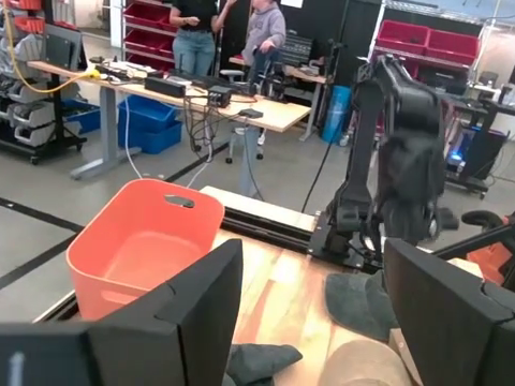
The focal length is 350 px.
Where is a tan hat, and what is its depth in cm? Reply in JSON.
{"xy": [363, 365], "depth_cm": 49.7}
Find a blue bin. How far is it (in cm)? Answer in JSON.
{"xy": [86, 118], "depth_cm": 332.5}
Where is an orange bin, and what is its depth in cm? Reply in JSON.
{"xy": [148, 236], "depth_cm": 69.4}
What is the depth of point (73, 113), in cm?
324.1
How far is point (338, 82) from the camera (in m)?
4.873
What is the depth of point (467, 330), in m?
0.066
